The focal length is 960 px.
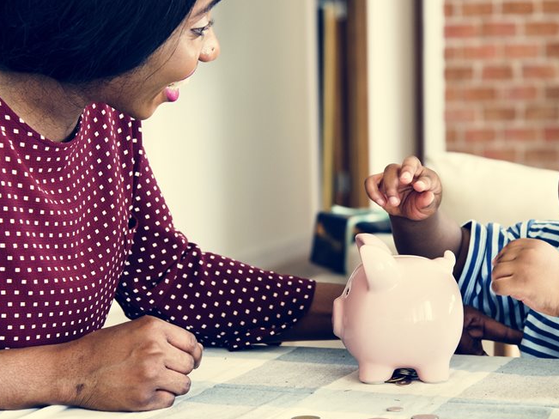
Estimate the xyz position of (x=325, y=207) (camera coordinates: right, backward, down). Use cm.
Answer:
(28, -587, -1)

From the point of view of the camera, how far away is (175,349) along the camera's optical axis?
0.96 metres

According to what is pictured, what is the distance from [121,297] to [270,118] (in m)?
3.76

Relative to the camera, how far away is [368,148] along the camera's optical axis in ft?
17.3

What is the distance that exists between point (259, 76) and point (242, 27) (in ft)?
1.00

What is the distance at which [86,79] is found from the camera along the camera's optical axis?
3.51ft

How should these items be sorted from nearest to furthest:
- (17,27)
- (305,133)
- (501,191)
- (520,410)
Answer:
(520,410)
(17,27)
(501,191)
(305,133)

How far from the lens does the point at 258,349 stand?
1.18m

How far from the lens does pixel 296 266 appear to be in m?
4.91

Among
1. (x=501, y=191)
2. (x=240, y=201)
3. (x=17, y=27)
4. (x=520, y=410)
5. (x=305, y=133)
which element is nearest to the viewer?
(x=520, y=410)

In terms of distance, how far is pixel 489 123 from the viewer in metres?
4.84

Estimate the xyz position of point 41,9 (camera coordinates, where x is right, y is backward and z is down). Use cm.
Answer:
(-24, -100, -20)

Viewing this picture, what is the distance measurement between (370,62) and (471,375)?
172 inches

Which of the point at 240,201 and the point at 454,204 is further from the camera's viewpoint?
the point at 240,201

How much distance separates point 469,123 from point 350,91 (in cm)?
93

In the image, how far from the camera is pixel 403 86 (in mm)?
5300

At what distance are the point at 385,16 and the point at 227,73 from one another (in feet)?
3.87

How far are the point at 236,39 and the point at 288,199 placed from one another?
3.45 feet

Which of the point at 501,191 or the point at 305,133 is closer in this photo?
the point at 501,191

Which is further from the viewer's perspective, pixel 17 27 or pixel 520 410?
pixel 17 27

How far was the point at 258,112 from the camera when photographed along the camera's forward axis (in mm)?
4837

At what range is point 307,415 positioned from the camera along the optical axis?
865mm

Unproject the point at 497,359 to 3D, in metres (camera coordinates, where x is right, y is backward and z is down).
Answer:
(0.25, -1.08, 0.17)
